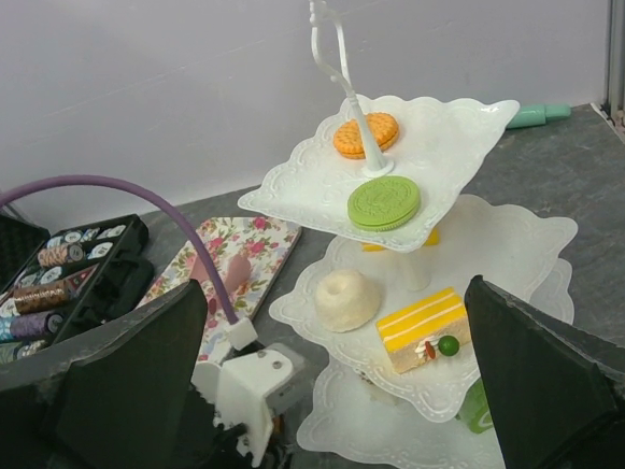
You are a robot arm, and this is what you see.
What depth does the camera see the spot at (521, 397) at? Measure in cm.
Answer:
10.7
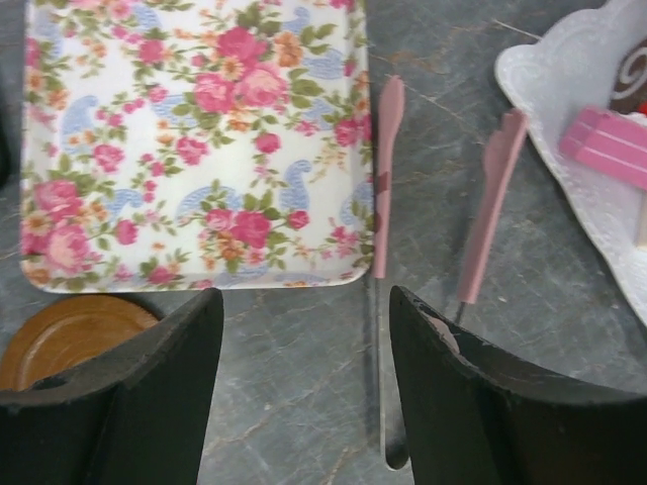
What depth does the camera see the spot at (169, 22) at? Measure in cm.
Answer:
28.3
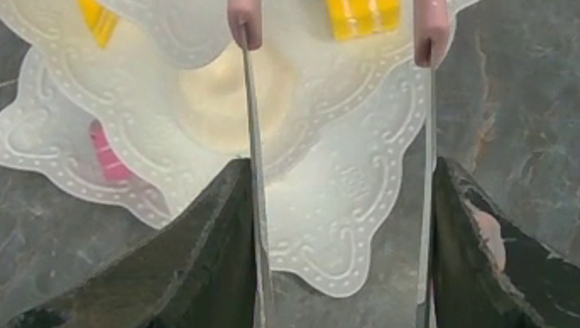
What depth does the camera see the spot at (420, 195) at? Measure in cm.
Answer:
46.2
